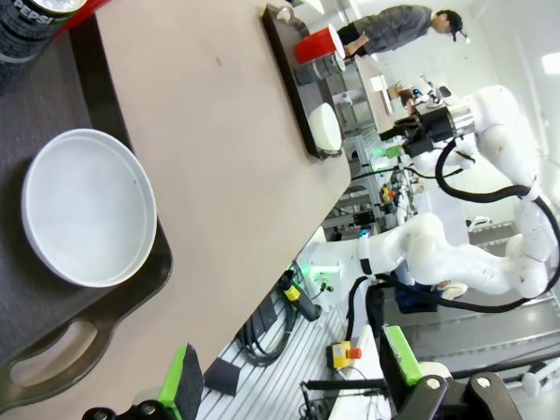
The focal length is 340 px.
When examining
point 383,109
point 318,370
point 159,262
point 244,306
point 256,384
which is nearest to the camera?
point 159,262

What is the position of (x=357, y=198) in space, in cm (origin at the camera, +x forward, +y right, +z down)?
(286.4, 66.3, -9.7)

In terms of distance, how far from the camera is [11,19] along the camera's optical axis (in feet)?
0.420

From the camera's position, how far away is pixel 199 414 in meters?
0.540

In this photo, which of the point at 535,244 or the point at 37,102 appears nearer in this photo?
the point at 37,102

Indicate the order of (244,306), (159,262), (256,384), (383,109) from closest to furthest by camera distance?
1. (159,262)
2. (244,306)
3. (256,384)
4. (383,109)

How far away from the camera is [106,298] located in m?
0.272

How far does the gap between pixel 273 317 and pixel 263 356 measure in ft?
0.333

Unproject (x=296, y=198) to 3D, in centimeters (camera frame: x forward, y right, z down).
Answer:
(69.9, 3.4, -2.3)

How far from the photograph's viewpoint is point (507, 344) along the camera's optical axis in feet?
10.290

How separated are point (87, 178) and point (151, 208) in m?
0.062

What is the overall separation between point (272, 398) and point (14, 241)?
0.710m

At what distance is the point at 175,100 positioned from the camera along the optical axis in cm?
41.8

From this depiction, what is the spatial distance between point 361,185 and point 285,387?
2.153 metres

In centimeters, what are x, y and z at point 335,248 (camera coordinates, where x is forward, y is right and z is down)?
(103.6, 17.3, 11.8)

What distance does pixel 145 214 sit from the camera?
0.280m

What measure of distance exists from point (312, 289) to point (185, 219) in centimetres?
66.4

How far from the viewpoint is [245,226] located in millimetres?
513

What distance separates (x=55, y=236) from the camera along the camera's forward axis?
228 mm

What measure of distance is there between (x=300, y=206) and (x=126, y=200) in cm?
47.1

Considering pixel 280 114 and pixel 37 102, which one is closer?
pixel 37 102

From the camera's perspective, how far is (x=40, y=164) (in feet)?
0.672
